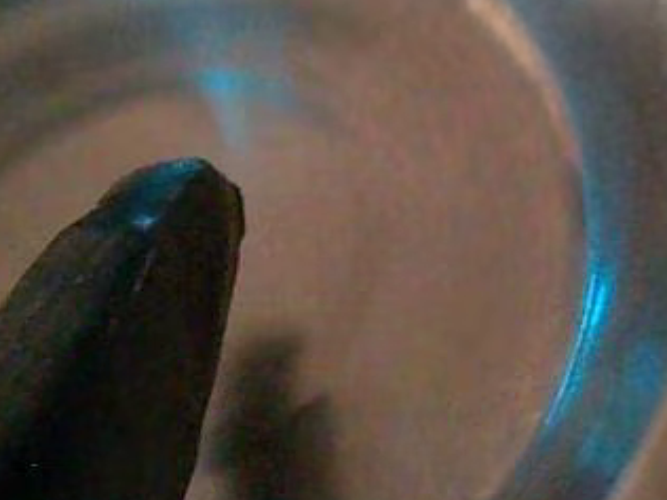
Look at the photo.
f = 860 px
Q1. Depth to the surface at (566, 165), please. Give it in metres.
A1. 0.109 meters

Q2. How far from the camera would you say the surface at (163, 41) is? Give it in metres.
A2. 0.161 meters

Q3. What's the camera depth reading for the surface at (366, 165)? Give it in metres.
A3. 0.133 meters

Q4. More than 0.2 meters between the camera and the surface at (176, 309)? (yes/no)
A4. No

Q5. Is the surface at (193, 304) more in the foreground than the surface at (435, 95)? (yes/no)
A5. Yes

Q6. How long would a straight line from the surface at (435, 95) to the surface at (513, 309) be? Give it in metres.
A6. 0.040 meters

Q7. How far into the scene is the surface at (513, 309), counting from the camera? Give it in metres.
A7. 0.109 meters

